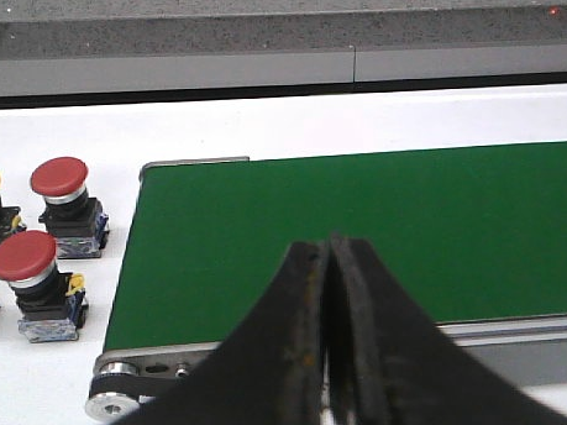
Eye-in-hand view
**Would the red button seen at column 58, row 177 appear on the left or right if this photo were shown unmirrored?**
Left

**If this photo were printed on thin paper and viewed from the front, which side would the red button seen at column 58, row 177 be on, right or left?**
Left

